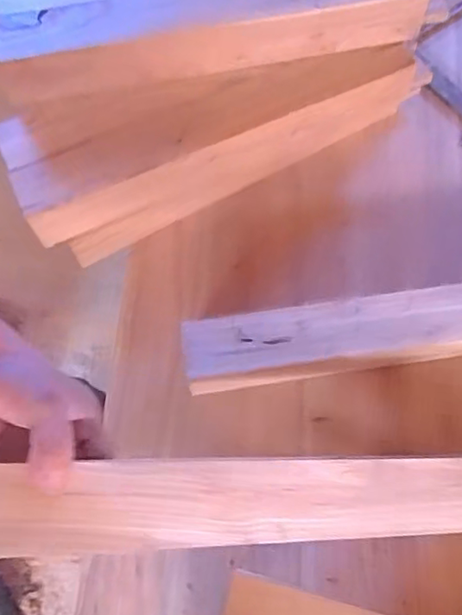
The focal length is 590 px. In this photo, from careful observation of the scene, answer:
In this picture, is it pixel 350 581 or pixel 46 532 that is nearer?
pixel 46 532

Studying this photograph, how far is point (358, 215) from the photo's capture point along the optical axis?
2.265ft

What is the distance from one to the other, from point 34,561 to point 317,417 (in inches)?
29.87

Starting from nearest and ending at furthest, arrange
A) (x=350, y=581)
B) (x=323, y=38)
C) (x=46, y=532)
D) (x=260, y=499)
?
(x=46, y=532) → (x=260, y=499) → (x=350, y=581) → (x=323, y=38)

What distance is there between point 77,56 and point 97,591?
1394 millimetres

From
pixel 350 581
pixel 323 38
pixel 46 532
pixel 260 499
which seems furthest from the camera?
pixel 323 38

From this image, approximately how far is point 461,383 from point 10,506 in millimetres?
444

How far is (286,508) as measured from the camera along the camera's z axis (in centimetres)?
43.6

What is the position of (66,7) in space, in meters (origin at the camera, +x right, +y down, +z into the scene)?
(-0.160, -0.295, 0.581)

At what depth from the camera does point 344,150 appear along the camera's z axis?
2.344 ft

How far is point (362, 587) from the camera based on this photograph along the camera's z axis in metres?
0.535

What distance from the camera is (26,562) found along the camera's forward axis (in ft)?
3.634

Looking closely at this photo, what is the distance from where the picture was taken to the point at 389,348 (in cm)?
55.8

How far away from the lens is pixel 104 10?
22.81 inches

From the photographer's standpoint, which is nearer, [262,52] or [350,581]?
[350,581]

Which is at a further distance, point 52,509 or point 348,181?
point 348,181

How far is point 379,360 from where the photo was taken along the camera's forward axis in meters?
0.584

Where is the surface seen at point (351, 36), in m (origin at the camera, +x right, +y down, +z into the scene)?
(0.127, -0.286, 0.612)

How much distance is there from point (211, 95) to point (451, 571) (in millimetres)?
521

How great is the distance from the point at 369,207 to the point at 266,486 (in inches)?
15.28

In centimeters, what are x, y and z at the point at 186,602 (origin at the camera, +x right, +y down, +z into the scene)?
(-4.0, 26.7, 53.7)

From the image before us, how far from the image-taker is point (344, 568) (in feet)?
1.779
